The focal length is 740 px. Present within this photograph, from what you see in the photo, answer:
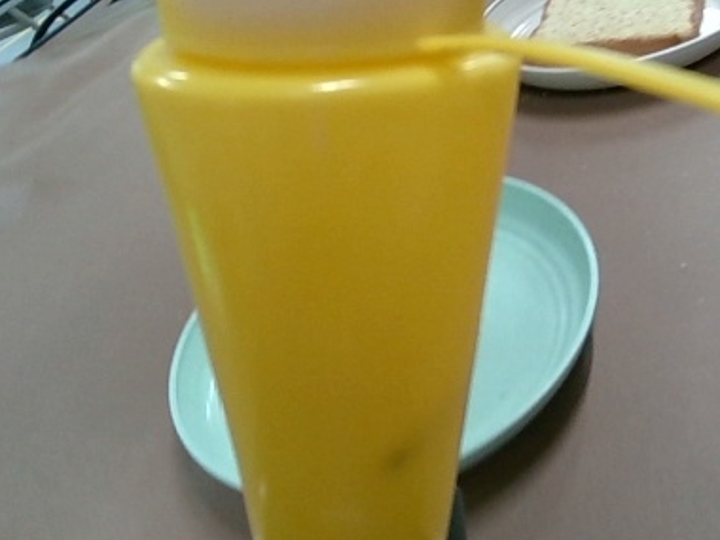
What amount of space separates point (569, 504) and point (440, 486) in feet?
0.56

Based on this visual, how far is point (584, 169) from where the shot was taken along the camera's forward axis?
398 mm

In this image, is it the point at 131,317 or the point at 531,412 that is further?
the point at 131,317

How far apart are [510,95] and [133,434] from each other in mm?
330

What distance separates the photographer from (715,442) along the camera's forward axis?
0.25 metres

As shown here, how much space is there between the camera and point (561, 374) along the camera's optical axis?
0.858 feet

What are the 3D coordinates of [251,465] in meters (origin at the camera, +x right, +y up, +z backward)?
(-0.013, -0.024, -0.094)

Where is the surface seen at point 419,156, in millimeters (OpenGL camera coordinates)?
(6, 11, -70)

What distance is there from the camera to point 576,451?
0.877ft

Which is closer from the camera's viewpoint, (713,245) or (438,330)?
(438,330)

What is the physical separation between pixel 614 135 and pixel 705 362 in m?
0.18

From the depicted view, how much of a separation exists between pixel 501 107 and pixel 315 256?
2.4 centimetres

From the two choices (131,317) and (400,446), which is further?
(131,317)

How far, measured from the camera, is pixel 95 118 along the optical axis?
0.73 metres

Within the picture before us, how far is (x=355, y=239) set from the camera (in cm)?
7.3

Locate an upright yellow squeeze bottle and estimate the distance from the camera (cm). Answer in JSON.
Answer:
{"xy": [323, 281], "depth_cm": 7.4}

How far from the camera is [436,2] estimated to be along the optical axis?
0.218 ft

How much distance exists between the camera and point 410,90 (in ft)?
0.22
